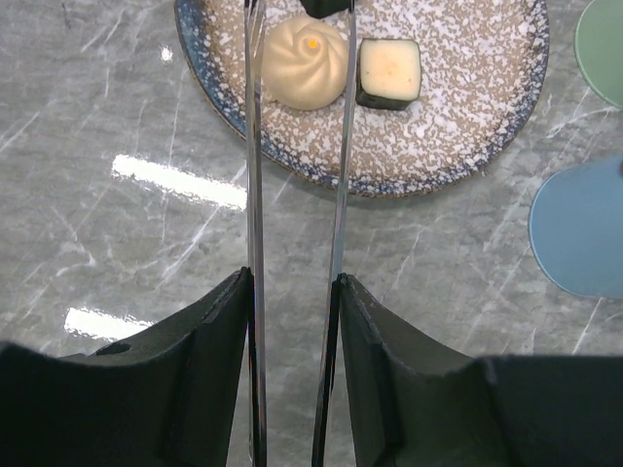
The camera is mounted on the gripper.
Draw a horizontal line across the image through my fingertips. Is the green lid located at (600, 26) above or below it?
above
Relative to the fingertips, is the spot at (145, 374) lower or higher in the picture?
lower
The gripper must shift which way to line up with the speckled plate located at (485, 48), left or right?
right
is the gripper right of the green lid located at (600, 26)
no
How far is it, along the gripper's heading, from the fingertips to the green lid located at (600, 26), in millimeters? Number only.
256
